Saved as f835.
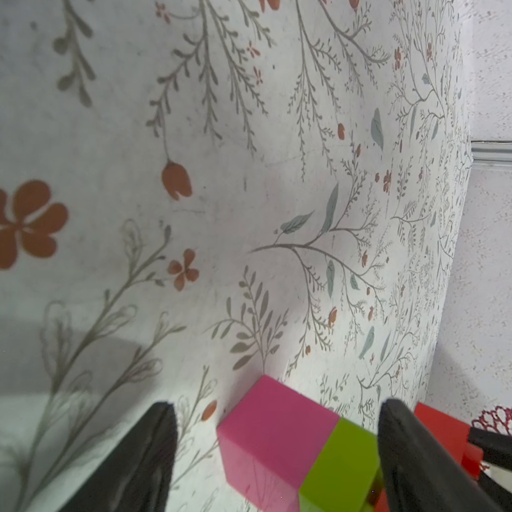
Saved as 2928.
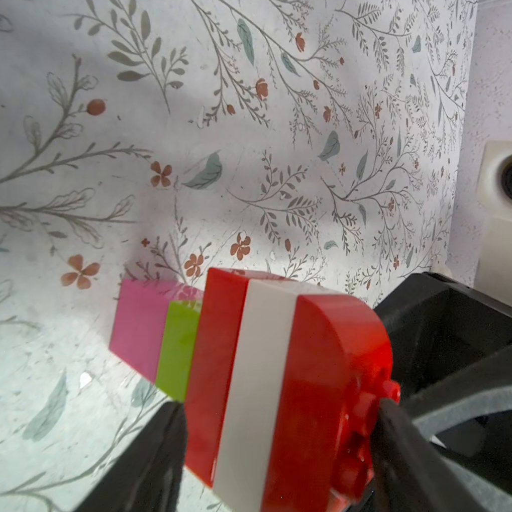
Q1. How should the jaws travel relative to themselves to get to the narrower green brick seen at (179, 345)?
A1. left: 3.7 centimeters; up: 0.0 centimeters; forward: 2.6 centimeters

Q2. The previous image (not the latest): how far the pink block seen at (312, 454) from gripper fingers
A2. about 3.0 centimeters

